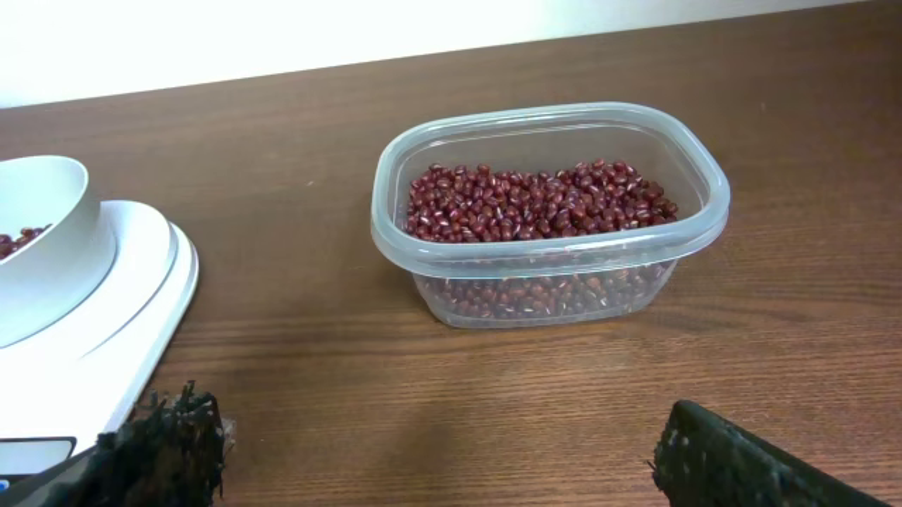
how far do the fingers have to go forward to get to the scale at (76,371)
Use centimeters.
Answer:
Still 10.8 centimeters.
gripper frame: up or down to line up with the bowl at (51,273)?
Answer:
For pointing at the bowl at (51,273), the required vertical shift in gripper coordinates is down.
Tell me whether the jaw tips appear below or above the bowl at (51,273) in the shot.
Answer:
The jaw tips appear below the bowl at (51,273) in the shot.
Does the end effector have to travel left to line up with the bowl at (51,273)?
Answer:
yes
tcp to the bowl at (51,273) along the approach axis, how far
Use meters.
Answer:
About 0.118 meters, forward only.
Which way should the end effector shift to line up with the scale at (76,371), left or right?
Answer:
I'm going with left.
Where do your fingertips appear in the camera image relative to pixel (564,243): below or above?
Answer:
The fingertips appear below pixel (564,243) in the camera image.
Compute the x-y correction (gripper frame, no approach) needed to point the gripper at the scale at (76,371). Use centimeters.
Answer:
You'd move 18.6 centimeters to the left and 7.7 centimeters down.
